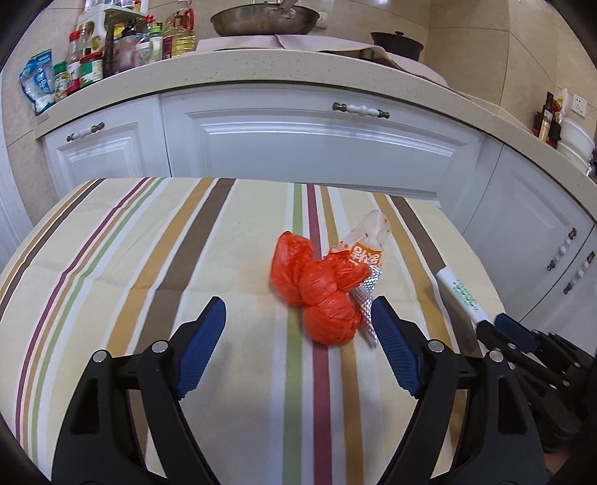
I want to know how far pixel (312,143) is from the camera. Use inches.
17.4 inches
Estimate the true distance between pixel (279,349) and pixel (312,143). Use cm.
40.1 centimetres
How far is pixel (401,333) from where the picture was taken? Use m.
0.082 metres
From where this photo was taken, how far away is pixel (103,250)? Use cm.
21.6 centimetres
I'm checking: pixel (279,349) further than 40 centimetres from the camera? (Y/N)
N
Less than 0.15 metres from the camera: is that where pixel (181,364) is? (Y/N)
Y
